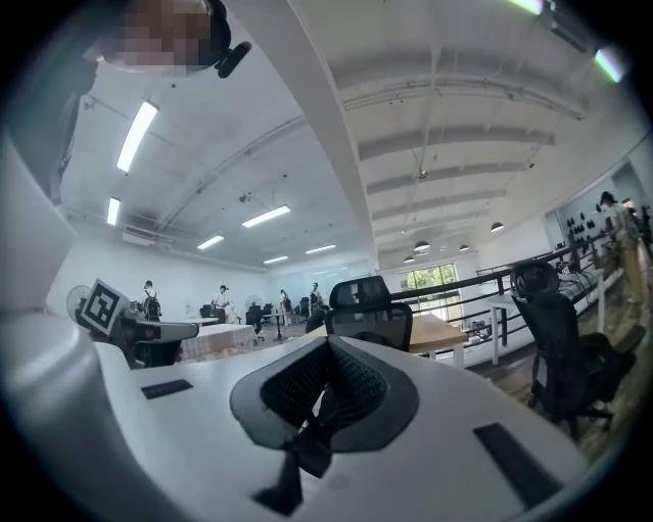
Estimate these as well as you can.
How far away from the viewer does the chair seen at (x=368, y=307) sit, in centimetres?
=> 82.9 cm.
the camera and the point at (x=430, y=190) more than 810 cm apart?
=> No.
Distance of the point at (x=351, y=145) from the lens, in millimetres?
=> 1021 mm.
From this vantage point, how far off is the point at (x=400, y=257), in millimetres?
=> 6706 mm.
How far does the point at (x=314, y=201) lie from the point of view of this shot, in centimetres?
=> 411.9 cm.
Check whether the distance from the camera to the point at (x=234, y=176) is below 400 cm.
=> Yes.
